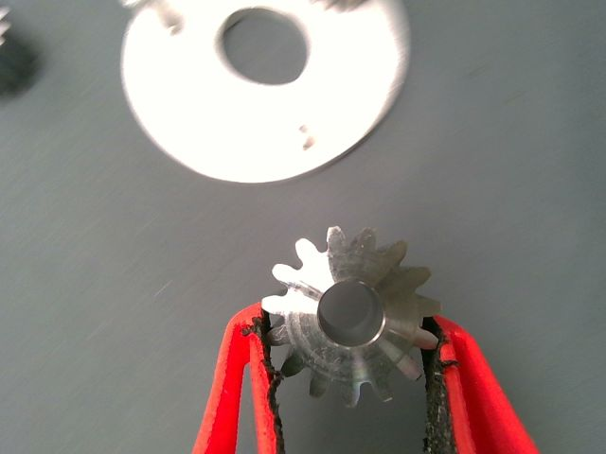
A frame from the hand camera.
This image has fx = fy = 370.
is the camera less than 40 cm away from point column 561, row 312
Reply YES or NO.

YES

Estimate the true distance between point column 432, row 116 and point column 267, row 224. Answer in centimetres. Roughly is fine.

10 cm

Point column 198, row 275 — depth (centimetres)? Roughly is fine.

17 cm

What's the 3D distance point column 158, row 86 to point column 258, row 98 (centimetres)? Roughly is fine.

5 cm

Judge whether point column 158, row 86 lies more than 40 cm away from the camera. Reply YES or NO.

NO

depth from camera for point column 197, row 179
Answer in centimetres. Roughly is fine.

18 cm

